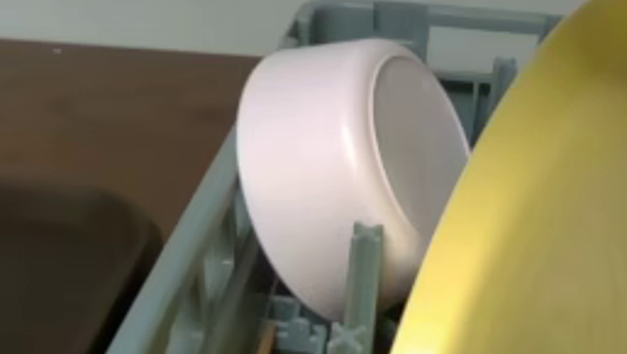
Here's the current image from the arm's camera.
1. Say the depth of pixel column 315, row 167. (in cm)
28.0
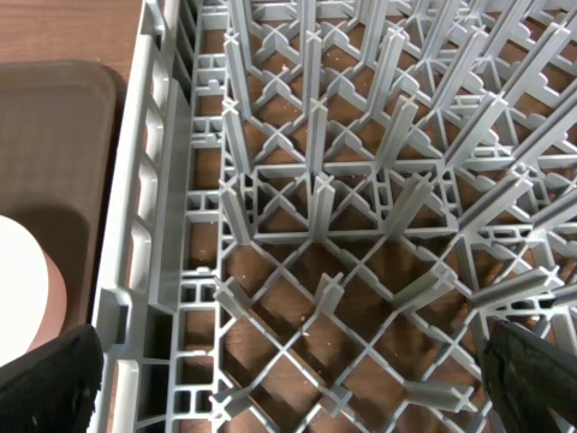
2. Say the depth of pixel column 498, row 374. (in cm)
9.0
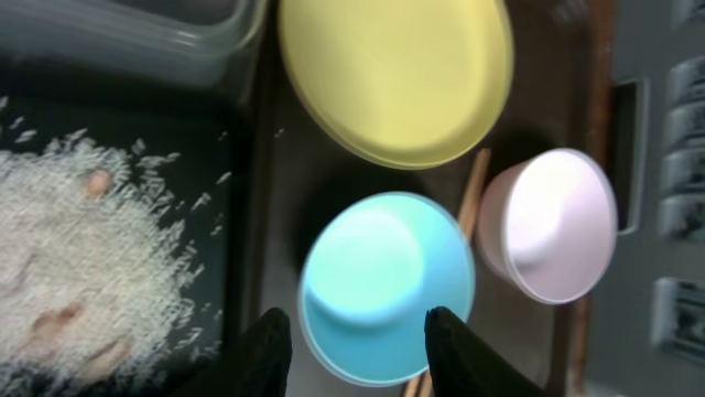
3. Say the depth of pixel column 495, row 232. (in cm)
27.3
